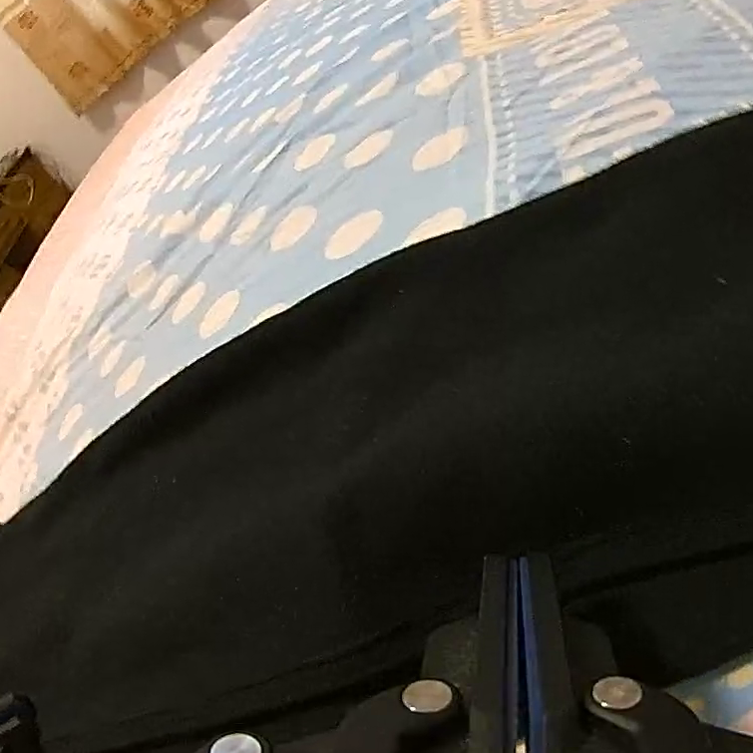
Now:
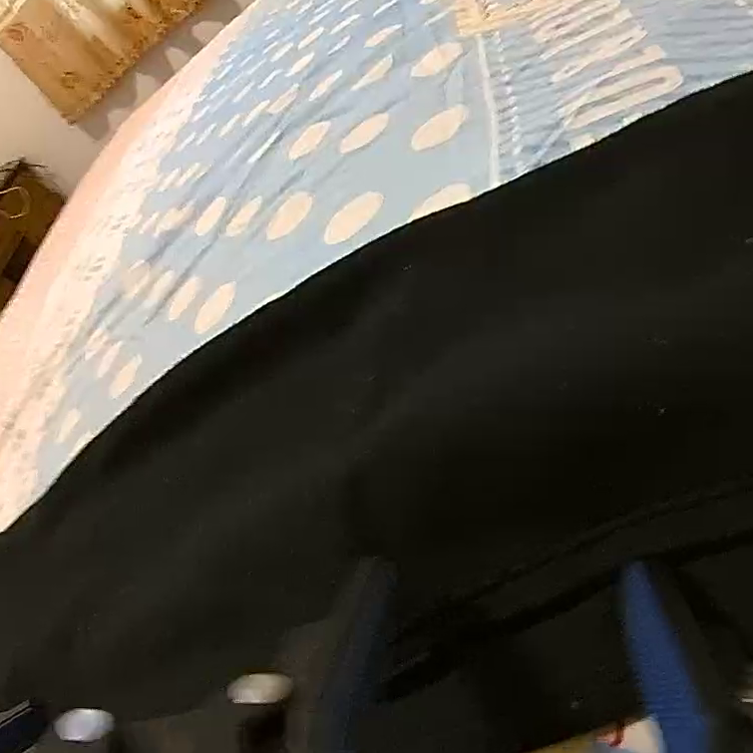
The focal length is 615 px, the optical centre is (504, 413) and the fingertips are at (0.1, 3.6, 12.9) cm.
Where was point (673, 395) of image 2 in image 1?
[648, 429]
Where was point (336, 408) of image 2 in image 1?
[330, 425]
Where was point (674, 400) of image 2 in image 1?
[648, 433]
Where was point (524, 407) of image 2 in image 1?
[507, 431]
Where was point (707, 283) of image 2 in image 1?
[680, 322]
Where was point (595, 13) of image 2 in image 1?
[595, 40]
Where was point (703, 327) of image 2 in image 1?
[673, 364]
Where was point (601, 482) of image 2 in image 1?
[575, 502]
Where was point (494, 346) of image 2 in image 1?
[482, 373]
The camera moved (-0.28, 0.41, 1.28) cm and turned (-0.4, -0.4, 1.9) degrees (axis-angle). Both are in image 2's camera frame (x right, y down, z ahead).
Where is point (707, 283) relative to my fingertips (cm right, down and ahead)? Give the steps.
In image 1: (680, 322)
Lens distortion: too large to triangulate
Depth ~ 12.5 cm
Right of the camera ~ 4.4 cm
Down from the camera ~ -2.8 cm
Offset = (right, down, depth) - fingertips = (4.4, -2.8, 12.5) - (0.1, 3.6, 12.9) = (4.3, -6.4, -0.4) cm
If I closed now, would that point be between the fingertips? no
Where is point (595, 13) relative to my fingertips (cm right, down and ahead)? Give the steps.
In image 1: (595, 40)
Lens distortion: too large to triangulate
Depth ~ 24.6 cm
Right of the camera ~ 4.4 cm
Down from the camera ~ -19.1 cm
Offset = (right, down, depth) - fingertips = (4.4, -19.1, 24.6) - (0.1, 3.6, 12.9) = (4.3, -22.7, 11.7) cm
If I closed now, would that point be between the fingertips? no
